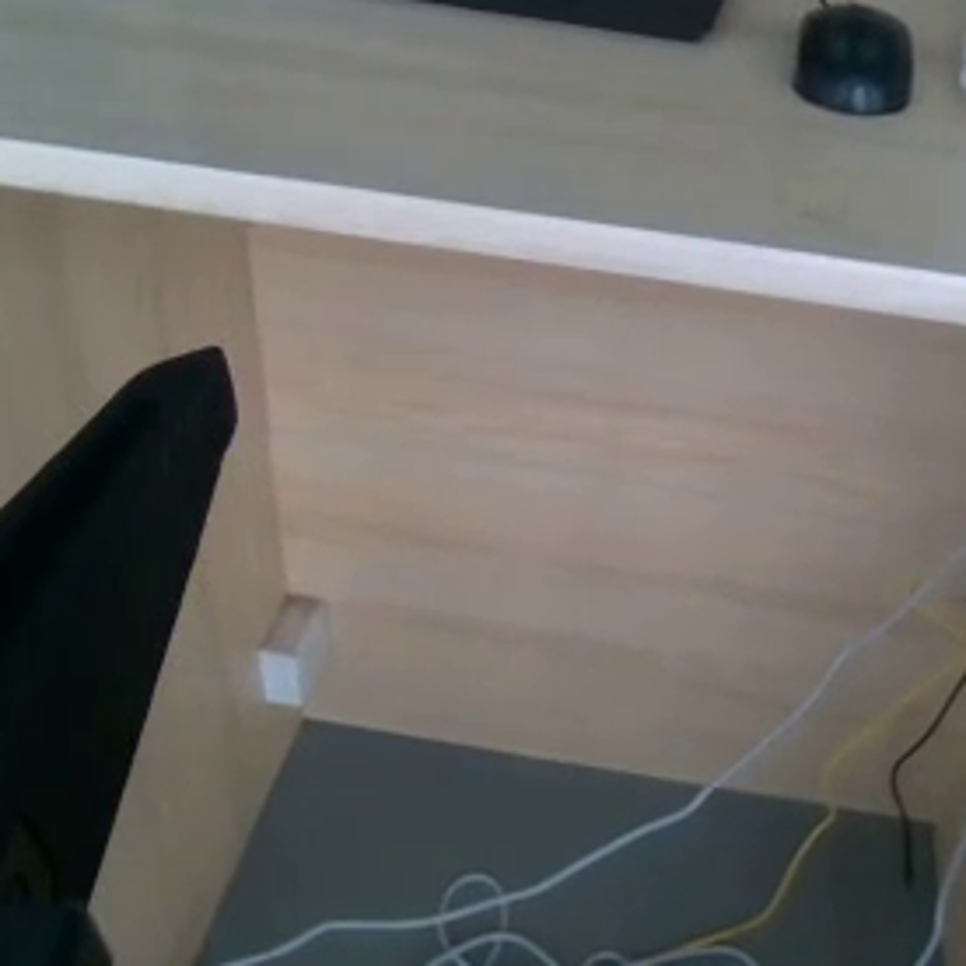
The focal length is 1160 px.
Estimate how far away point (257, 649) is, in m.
1.172
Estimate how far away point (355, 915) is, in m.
1.213
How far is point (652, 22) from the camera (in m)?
0.559
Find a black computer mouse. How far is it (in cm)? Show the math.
Location: (855, 40)
Edges: (796, 59), (911, 59)
Apparent span = 911 − 796 = 115 px
Actual span ≈ 5.1 cm
Distance = focal length × actual span / apparent span = 1160 × 5.1 / 115 = 51.4 cm
